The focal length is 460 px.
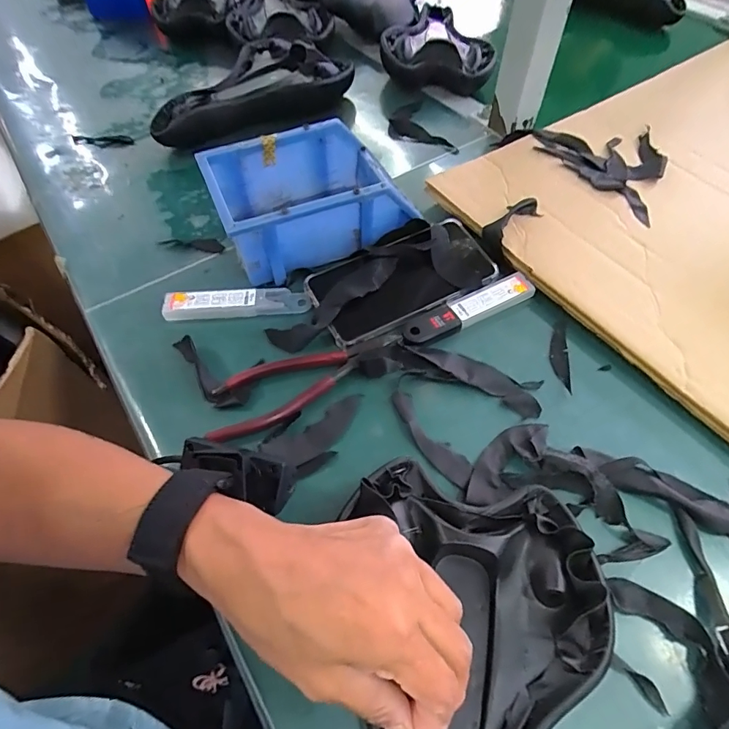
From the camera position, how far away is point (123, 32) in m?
0.74

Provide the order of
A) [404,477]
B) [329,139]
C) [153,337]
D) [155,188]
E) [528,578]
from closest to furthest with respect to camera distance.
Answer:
1. [528,578]
2. [404,477]
3. [153,337]
4. [329,139]
5. [155,188]

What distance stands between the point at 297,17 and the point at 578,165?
0.46 meters

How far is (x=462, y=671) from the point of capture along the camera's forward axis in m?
0.21

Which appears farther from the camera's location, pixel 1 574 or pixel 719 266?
pixel 1 574

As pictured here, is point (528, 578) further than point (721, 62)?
No

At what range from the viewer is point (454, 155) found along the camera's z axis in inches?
21.83

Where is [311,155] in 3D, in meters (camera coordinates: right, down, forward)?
(-0.054, -0.211, 0.466)

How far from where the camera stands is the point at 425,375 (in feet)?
1.23

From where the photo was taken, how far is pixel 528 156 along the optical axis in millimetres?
520

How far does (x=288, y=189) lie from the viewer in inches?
19.22

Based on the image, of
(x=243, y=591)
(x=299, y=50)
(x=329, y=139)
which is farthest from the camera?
(x=299, y=50)

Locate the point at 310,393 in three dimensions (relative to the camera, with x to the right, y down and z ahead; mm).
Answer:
(-43, 23, 365)

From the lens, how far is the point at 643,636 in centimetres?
27.4

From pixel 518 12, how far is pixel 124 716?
0.75 metres

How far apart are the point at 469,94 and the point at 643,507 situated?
0.55m

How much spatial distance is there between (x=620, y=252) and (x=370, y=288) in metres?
0.24

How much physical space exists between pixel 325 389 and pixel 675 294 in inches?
12.56

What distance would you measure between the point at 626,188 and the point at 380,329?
0.31 m

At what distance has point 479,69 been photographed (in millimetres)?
609

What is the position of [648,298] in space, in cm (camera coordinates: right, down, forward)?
(24.7, -5.7, 40.3)

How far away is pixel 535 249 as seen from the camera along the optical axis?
0.43 m

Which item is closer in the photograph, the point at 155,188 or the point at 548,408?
the point at 548,408
